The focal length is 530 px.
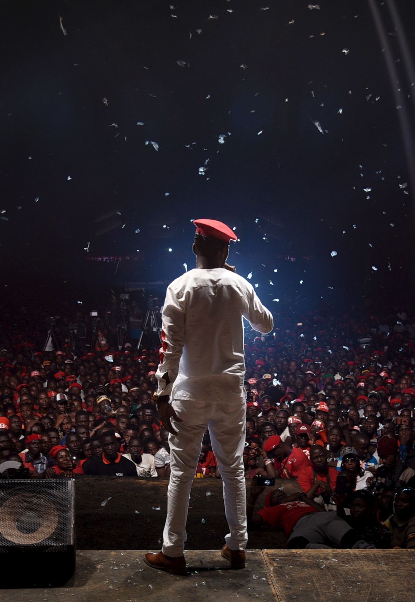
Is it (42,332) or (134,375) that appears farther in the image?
(42,332)

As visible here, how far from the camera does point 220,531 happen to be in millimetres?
3850

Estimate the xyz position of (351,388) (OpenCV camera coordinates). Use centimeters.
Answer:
(224, 135, 827)

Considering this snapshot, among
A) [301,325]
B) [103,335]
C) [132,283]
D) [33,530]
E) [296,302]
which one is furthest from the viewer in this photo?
[132,283]

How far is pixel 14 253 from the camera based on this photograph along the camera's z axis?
78.5ft

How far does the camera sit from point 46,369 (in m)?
9.55

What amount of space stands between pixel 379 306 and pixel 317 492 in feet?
45.0

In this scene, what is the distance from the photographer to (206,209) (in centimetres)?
2722

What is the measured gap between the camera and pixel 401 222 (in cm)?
2116

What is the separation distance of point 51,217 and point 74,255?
3336mm

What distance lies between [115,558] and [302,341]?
10.6 m

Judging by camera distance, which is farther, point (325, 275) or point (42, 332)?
point (325, 275)

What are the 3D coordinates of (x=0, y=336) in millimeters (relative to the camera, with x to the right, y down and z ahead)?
(-4898, 834, 12602)

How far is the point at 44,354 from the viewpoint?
10992mm

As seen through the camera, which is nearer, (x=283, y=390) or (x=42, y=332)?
(x=283, y=390)

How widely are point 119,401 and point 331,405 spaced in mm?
2955

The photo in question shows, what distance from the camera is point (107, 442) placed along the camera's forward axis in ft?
17.7

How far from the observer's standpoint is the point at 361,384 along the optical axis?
29.2 feet

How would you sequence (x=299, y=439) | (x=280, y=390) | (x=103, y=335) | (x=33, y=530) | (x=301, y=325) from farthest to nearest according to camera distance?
(x=301, y=325) > (x=103, y=335) > (x=280, y=390) > (x=299, y=439) > (x=33, y=530)

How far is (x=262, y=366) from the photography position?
10383 mm

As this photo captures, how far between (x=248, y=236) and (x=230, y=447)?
22.5m

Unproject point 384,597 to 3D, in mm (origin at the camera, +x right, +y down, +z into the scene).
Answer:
(716, 1201, 2160)

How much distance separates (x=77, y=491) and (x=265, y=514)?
1.55m
